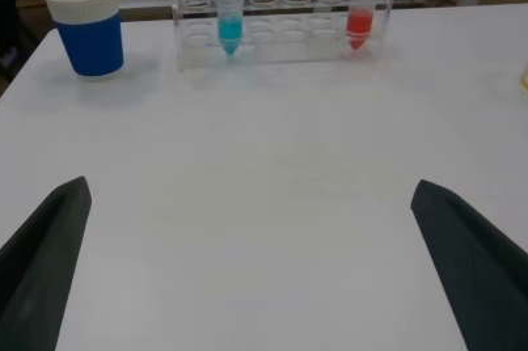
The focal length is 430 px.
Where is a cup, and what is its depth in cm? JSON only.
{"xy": [84, 5], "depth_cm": 41.9}
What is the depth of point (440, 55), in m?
0.50
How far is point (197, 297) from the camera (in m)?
0.27
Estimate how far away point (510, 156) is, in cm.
35.4
